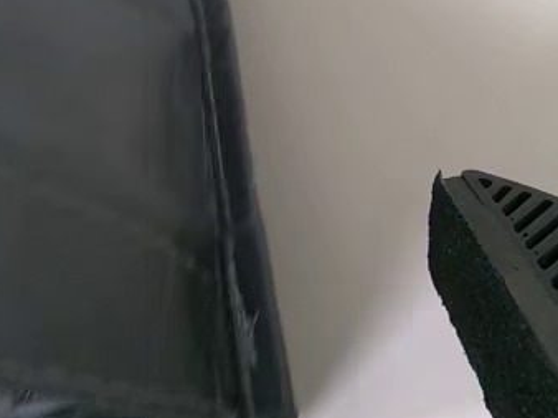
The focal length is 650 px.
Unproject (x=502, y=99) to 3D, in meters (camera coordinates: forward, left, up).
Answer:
(0.157, -0.054, 0.026)

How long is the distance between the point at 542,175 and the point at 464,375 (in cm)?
4.9

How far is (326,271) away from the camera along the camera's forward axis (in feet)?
0.562

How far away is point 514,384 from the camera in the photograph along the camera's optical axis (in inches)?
3.29

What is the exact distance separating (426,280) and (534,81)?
2.11 inches

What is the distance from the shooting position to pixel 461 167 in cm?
15.9

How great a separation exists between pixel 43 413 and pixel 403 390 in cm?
8.1

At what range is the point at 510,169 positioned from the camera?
6.05 inches

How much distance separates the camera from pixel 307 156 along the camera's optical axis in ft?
0.588

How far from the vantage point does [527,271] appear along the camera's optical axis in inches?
3.42

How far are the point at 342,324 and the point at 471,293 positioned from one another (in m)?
0.072

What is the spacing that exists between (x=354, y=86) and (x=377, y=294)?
0.183 feet

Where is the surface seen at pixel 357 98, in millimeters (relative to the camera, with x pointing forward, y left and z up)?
(175, -21, 30)

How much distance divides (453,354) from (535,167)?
4.7 centimetres

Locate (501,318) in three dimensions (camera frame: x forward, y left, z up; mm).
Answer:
(87, -29, -14)

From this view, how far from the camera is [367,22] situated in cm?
17.7

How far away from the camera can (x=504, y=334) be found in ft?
0.284

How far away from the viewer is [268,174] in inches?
7.25
